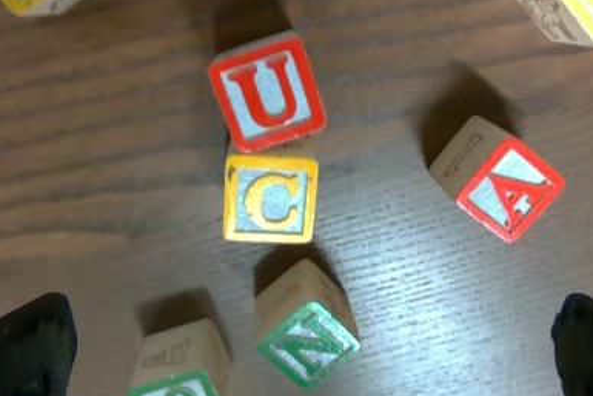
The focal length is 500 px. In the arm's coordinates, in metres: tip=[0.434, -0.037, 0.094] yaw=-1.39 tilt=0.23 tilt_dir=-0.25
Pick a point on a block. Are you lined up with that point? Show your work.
Block: at (501, 177)
Spot straight below the gripper: (285, 197)
Gap right in the image ≈ 0.073 m
Gap up in the image ≈ 0.005 m
Image right, in the arm's axes = (cos(yaw), sin(yaw)) = (cos(-1.39), sin(-1.39)) = (0.180, -0.984)
Image up, in the arm's axes = (-sin(yaw), cos(yaw)) = (0.984, 0.180)
Move = gap right × image right + gap up × image up = 0.073 × (0.180, -0.984) + 0.005 × (0.984, 0.180) = (0.018, -0.071) m
Target = tip + move = (0.434, -0.037) + (0.018, -0.071) = (0.452, -0.108) m
Distance to move = √(0.018² + (-0.071)²) = 0.073 m
Lined up (within 0.02 m)? 0.073 ≥ 0.02, so no
